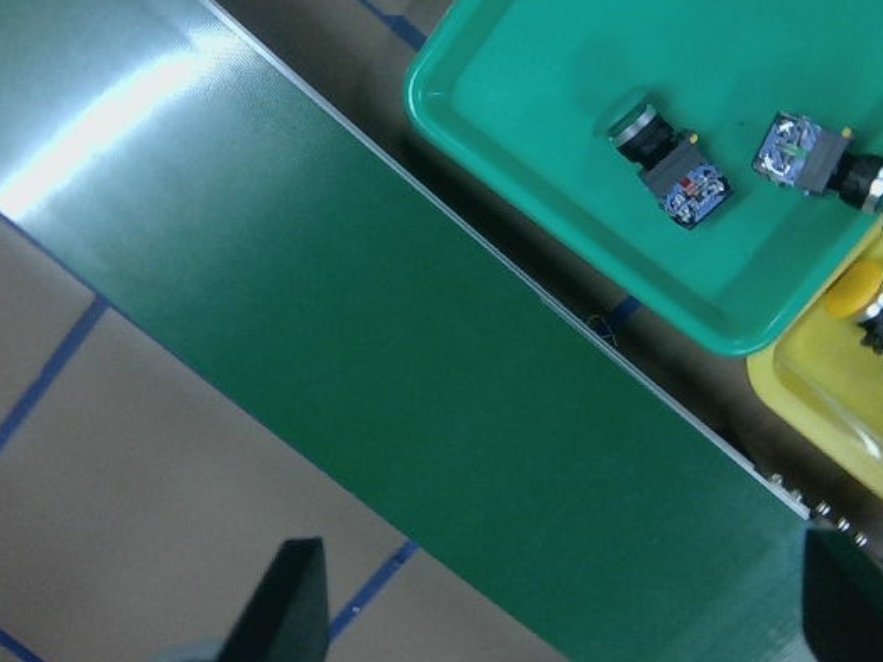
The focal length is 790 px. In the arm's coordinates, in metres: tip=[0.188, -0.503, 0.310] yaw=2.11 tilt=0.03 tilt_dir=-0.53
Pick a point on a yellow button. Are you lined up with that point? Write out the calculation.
Yellow button: pixel (856, 289)
Going straight down, the gripper lands at: (540, 321)
Error right in the picture ≈ 0.177 m
Error up in the picture ≈ 0.006 m
Picture right, in the arm's axes = (cos(yaw), sin(yaw)) = (cos(2.11), sin(2.11)) = (-0.513, 0.858)
Picture up, in the arm's axes = (-sin(yaw), cos(yaw)) = (-0.858, -0.513)
Move = error right · picture right + error up · picture up = 0.177 · (-0.513, 0.858) + 0.006 · (-0.858, -0.513) = (-0.096, 0.149) m
Goal = tip + move = (0.188, -0.503) + (-0.096, 0.149) = (0.092, -0.354) m
Distance to move = √((-0.096)² + 0.149²) = 0.177 m
Lined up (within 0.02 m)? 0.177 ≥ 0.02, so no
